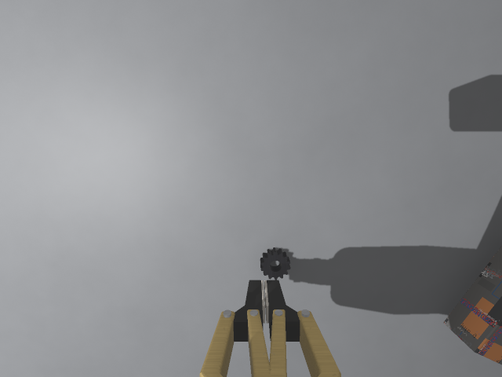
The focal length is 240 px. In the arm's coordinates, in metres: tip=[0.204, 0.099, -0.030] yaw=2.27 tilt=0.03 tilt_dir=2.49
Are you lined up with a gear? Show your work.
Gear: pixel (277, 269)
Where the gripper would land: (261, 262)
Gap right in the picture ≈ 0.013 m
Gap up in the picture ≈ -0.003 m
Picture right, in the arm's axes = (cos(yaw), sin(yaw)) = (cos(2.27), sin(2.27)) = (-0.644, 0.765)
Picture up, in the arm's axes = (-sin(yaw), cos(yaw)) = (-0.765, -0.644)
Move = gap right × picture right + gap up × picture up = 0.013 × (-0.644, 0.765) + (-0.003) × (-0.765, -0.644) = (-0.006, 0.012) m
New position = tip + move = (0.204, 0.099) + (-0.006, 0.012) = (0.198, 0.111) m
Length of the move = √((-0.006)² + 0.012²) = 0.013 m
Lined up (within 0.02 m)? 0.013 < 0.02, so yes
